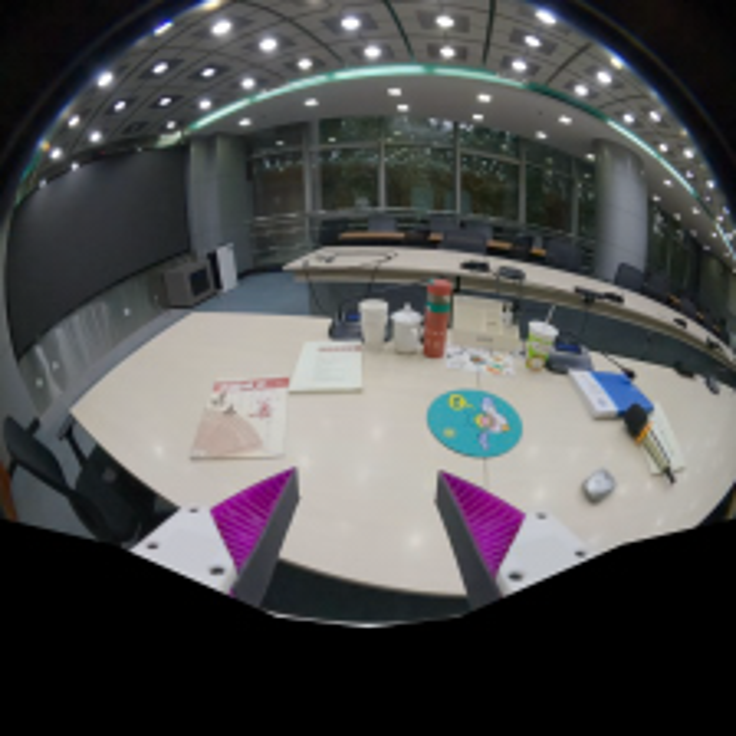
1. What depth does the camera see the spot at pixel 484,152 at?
149.1 in
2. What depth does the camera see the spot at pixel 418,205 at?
178.2 in
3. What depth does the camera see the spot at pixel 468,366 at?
31.0 in
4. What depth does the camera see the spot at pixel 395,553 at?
14.0 in
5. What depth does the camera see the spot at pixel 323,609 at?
32.0 in
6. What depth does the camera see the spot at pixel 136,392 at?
27.0 in
